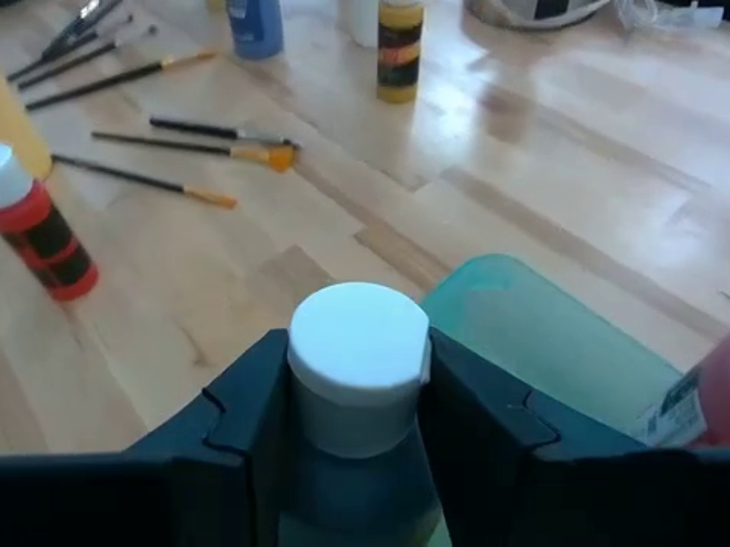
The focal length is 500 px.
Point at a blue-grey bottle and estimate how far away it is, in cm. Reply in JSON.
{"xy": [254, 25], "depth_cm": 44.3}
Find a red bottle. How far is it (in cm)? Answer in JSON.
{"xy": [19, 210], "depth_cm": 25.3}
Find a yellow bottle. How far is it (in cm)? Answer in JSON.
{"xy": [394, 32], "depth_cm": 36.1}
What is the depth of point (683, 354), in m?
0.251
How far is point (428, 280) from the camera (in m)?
0.295
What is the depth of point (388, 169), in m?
0.357
